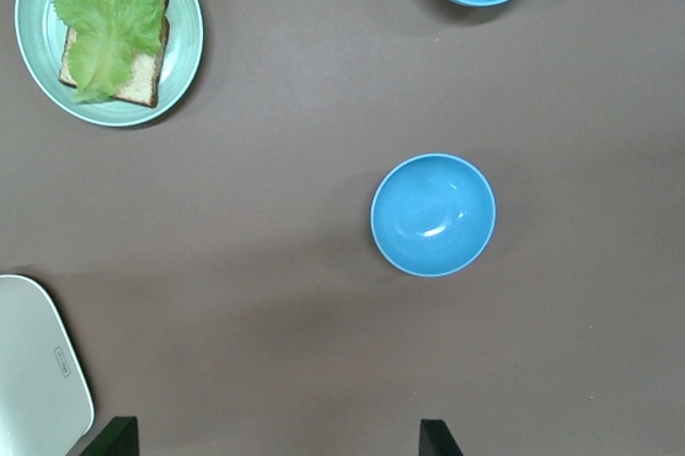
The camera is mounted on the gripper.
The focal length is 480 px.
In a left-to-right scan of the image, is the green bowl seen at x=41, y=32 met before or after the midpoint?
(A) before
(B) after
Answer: A
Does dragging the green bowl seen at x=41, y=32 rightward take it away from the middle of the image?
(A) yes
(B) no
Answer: B
